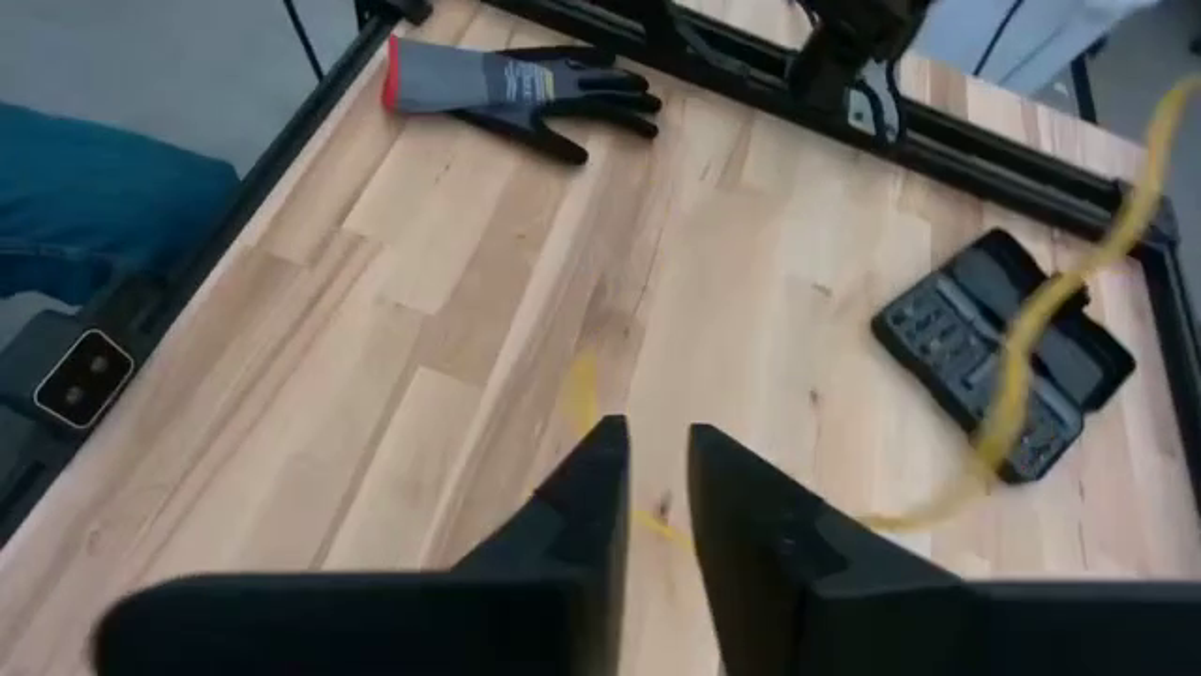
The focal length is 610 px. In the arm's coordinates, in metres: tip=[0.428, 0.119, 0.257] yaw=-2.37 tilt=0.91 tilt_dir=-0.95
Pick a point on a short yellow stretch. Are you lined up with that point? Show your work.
Short yellow stretch: at (584, 399)
Where the gripper would land if lowered straight down: (531, 614)
Offset right in the image ≈ 0.025 m
Offset up in the image ≈ 0.128 m
Image right, in the arm's axes = (cos(yaw), sin(yaw)) = (cos(-2.37), sin(-2.37)) = (-0.717, -0.697)
Image up, in the arm's axes = (-sin(yaw), cos(yaw)) = (0.697, -0.717)
Move = offset right * image right + offset up * image up = 0.025 * (-0.717, -0.697) + 0.128 * (0.697, -0.717) = (0.071, -0.109) m
Target = tip + move = (0.428, 0.119) + (0.071, -0.109) = (0.499, 0.010) m
Distance to move = sqrt(0.071^2 + (-0.109)^2) = 0.130 m
Lined up (within 0.02 m)? 0.130 >= 0.02, so no
